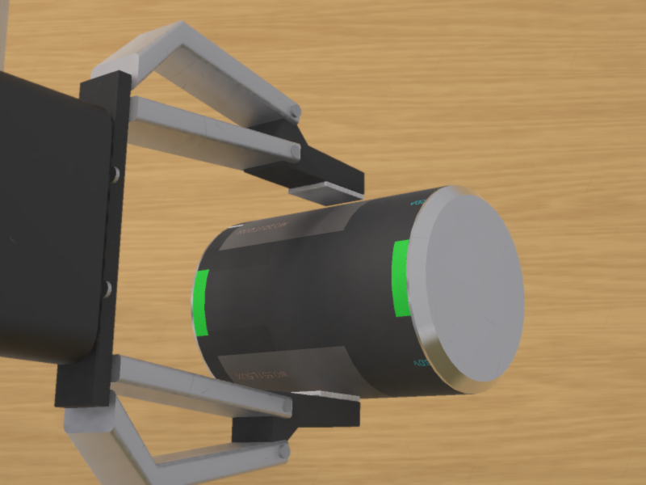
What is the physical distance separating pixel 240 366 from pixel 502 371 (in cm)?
9.8

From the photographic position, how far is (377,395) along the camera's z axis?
401mm

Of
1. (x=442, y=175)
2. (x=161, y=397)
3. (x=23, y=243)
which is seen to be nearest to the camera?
(x=23, y=243)

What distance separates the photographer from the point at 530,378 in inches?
56.70

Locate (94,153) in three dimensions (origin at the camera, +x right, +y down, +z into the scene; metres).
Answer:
(-0.065, -0.025, 0.314)

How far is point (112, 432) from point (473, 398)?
115.9 cm

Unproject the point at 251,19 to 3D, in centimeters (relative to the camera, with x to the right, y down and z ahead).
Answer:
(-10.6, -33.0, 163.3)

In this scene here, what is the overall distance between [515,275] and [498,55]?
1250 millimetres

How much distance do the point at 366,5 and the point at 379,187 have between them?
11.64 inches

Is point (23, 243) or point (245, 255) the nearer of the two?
point (23, 243)

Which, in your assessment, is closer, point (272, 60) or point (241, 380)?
point (241, 380)

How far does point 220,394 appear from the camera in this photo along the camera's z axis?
1.122 feet

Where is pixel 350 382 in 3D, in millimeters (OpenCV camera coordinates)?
(10, 50, 394)

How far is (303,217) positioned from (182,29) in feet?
0.31

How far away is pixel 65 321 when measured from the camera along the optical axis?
0.981 feet

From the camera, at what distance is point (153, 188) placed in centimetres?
153.6

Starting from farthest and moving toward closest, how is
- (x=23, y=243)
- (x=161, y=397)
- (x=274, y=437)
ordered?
(x=274, y=437) > (x=161, y=397) > (x=23, y=243)

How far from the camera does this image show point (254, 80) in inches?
14.74

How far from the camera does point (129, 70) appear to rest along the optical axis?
336mm

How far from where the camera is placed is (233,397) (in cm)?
34.6

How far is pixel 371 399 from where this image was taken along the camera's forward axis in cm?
143.0

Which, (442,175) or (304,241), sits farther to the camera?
(442,175)

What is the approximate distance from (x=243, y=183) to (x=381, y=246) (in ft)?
3.86
